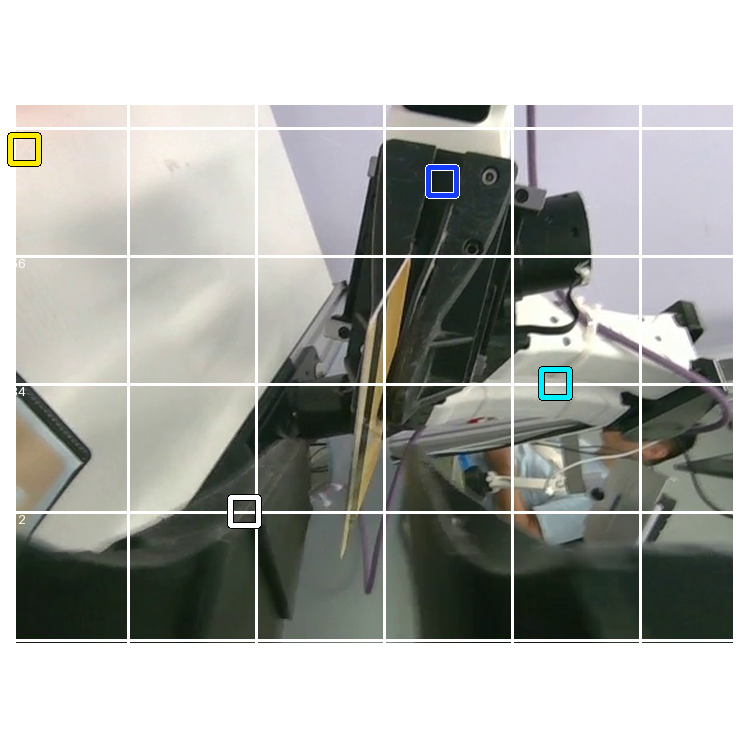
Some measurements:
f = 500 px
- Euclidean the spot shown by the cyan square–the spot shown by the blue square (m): 0.288
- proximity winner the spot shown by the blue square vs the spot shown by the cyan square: spot shown by the blue square
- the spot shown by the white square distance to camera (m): 0.088
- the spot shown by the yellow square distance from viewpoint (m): 0.273
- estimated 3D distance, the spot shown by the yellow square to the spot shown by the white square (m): 0.290
